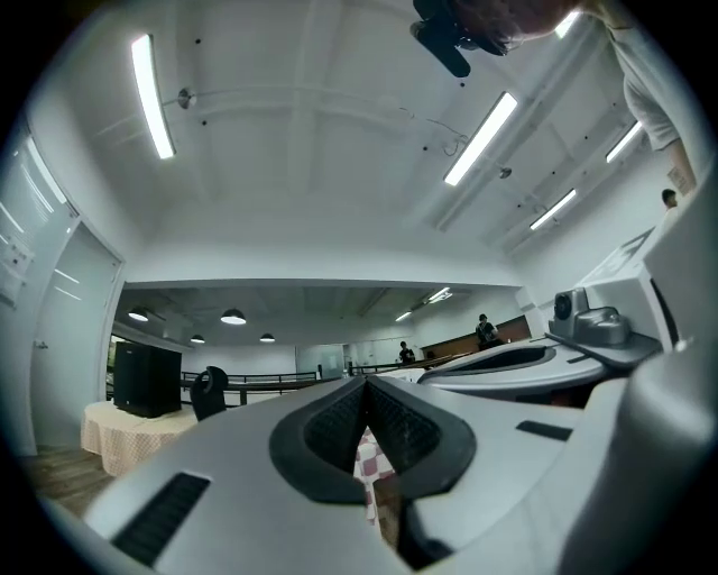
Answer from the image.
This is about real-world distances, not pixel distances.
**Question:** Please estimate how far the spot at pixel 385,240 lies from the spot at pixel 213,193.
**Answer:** I get 2.95 m.

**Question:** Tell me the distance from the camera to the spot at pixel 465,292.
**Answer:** It's roughly 5.24 m from the lens.

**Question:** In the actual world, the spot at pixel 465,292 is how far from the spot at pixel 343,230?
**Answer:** About 4.77 m.

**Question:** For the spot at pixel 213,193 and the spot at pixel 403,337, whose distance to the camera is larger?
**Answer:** I think the spot at pixel 403,337.

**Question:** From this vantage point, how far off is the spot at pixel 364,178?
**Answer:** Its depth is about 2.42 m.

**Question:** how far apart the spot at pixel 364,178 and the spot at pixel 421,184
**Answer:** Best guess: 0.99 m.

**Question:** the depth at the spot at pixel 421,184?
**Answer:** Its depth is about 2.53 m.

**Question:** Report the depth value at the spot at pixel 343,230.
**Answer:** Roughly 2.48 m.

